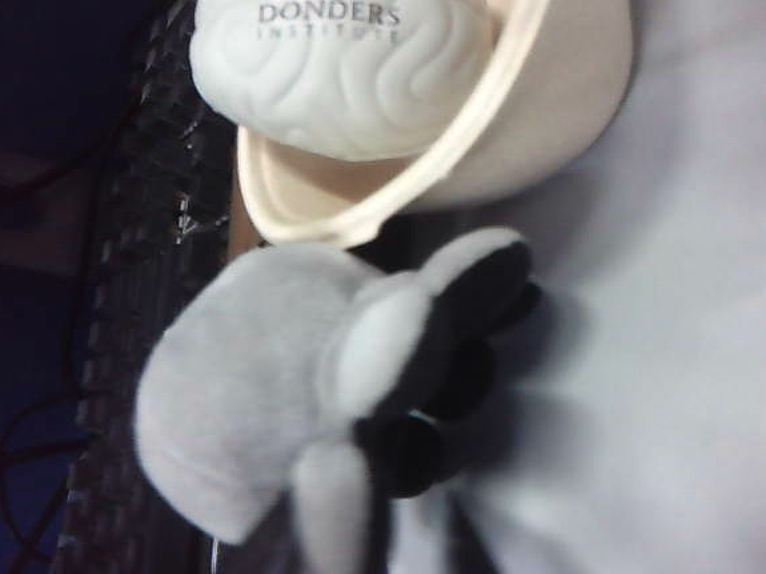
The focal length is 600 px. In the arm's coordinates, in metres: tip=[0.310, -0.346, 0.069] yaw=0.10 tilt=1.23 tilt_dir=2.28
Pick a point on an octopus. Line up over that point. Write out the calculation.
Octopus: at (260, 389)
Going straight down, the gripper lands at: (370, 498)
Error right in the image ≈ -0.010 m
Error up in the image ≈ 0.016 m
Image right, in the arm's axes = (cos(yaw), sin(yaw)) = (cos(0.10), sin(0.10)) = (0.995, 0.100)
Image up, in the arm's axes = (-sin(yaw), cos(yaw)) = (-0.100, 0.995)
Move = error right · image right + error up · image up = -0.010 · (0.995, 0.100) + 0.016 · (-0.100, 0.995) = (-0.012, 0.015) m
Goal = tip + move = (0.310, -0.346) + (-0.012, 0.015) = (0.298, -0.331) m
Length of the move = √((-0.012)² + 0.015²) = 0.019 m
Lined up before the move (within 0.02 m)? 0.019 < 0.02, so yes
